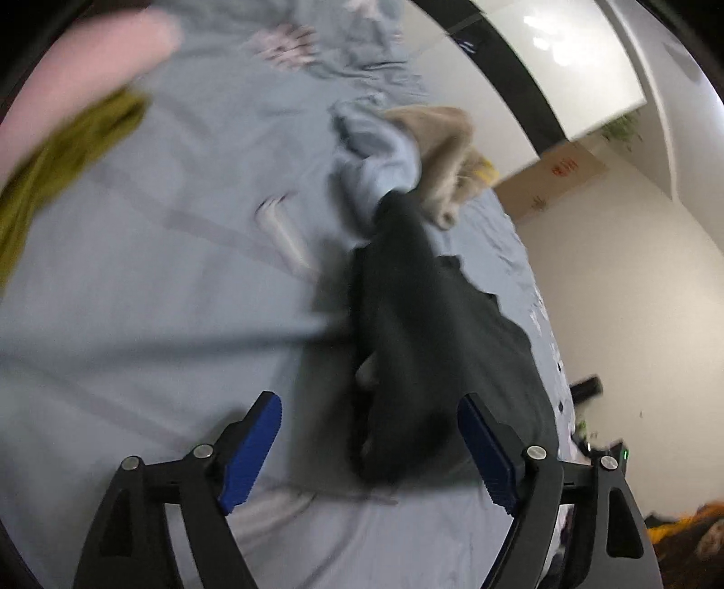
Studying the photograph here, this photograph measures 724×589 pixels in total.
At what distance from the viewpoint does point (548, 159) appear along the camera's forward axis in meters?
2.54

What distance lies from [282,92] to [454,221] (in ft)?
1.02

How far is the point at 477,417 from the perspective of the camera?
0.10m

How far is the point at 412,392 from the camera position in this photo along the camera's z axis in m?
0.14

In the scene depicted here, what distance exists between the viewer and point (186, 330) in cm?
11.7

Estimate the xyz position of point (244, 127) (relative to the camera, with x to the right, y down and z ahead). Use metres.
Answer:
(-0.119, -0.183, 0.205)

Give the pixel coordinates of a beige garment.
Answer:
(448, 150)

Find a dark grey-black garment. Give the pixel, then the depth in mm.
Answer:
(421, 345), 154 mm

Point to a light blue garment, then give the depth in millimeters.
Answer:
(380,159), 259 millimeters

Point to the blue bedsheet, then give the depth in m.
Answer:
[159,295], 0.117 m

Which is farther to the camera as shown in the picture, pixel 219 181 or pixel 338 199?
pixel 338 199

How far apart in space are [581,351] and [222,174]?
240.7 cm

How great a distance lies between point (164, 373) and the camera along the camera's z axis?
102 millimetres

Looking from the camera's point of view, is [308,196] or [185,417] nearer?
[185,417]

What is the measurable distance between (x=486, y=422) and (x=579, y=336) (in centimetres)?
238.9

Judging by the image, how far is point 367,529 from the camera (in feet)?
0.45

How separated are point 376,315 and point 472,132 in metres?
0.35

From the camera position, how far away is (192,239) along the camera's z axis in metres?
0.14

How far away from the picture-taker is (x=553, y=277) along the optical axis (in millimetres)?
2225

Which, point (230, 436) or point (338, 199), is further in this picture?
point (338, 199)

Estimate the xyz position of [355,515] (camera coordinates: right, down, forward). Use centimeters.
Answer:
(-0.7, 12.1, 13.8)

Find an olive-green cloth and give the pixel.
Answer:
(68, 154)
